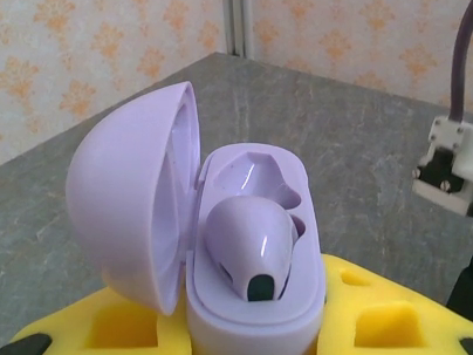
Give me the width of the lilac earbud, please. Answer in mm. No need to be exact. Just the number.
13

